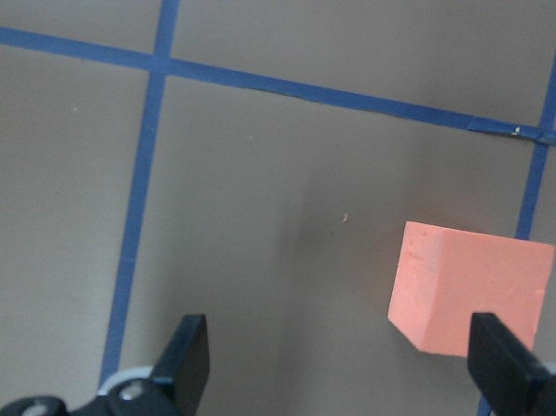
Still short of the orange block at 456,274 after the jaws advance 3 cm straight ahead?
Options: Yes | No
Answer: Yes
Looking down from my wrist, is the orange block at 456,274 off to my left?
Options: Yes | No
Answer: No
